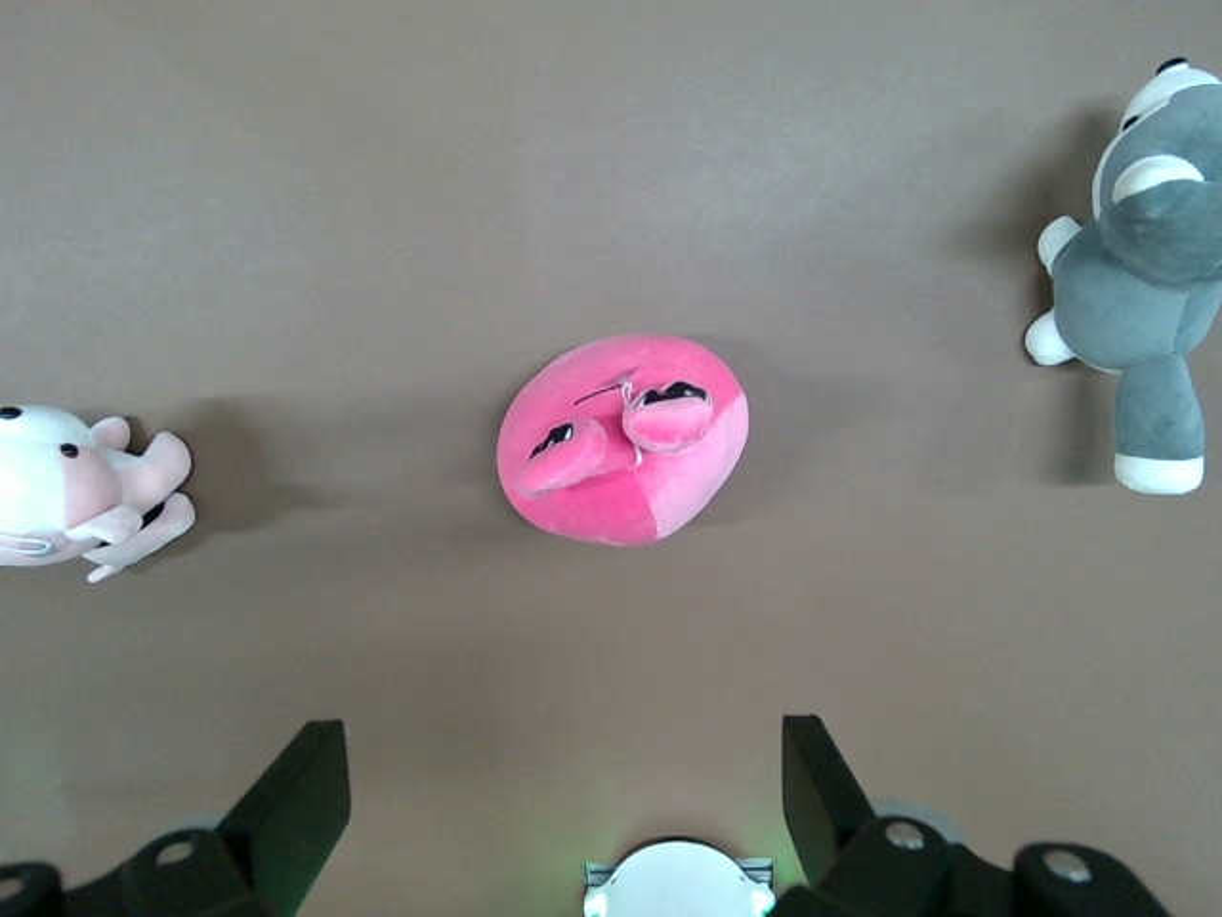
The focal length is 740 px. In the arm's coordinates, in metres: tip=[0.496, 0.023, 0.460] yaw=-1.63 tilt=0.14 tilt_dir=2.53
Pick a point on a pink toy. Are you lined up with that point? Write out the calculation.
Pink toy: at (621, 440)
Spot straight below the gripper: (627, 445)
Error right in the picture ≈ -0.003 m
Error up in the picture ≈ 0.003 m
Picture right, in the arm's axes = (cos(yaw), sin(yaw)) = (cos(-1.63), sin(-1.63)) = (-0.059, -0.998)
Picture up, in the arm's axes = (-sin(yaw), cos(yaw)) = (0.998, -0.059)
Move = error right * picture right + error up * picture up = -0.003 * (-0.059, -0.998) + 0.003 * (0.998, -0.059) = (0.003, 0.003) m
New position = tip + move = (0.496, 0.023) + (0.003, 0.003) = (0.499, 0.026) m
Length of the move = sqrt(0.003^2 + 0.003^2) = 0.004 m
Lined up (within 0.02 m)? 0.004 < 0.02, so yes
